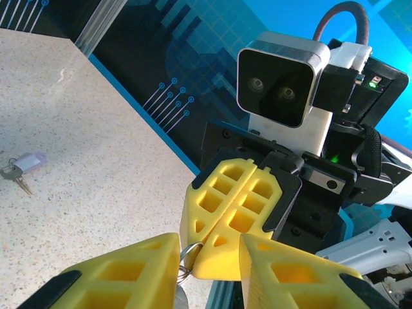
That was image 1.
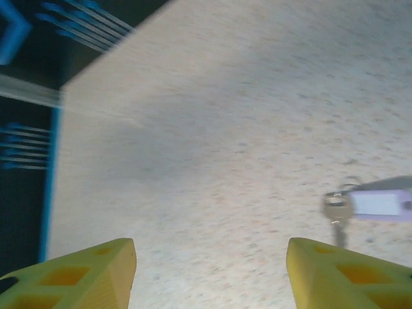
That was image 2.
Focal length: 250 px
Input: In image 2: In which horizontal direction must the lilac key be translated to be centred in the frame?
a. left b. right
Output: a.
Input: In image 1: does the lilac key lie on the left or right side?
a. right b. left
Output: b.
